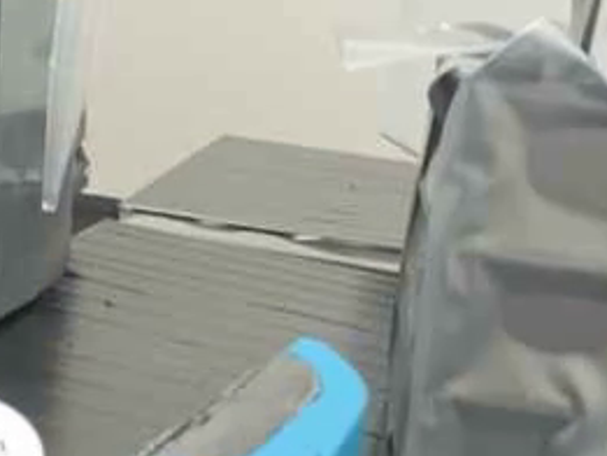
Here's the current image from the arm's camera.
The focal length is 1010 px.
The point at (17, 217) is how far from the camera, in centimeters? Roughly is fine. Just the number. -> 33
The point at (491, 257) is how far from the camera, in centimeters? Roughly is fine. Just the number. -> 23
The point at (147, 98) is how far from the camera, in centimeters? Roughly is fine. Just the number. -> 124
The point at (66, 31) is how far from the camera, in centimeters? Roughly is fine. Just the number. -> 26
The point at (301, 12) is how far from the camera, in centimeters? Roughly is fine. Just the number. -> 117
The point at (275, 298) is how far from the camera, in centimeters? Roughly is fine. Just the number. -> 40
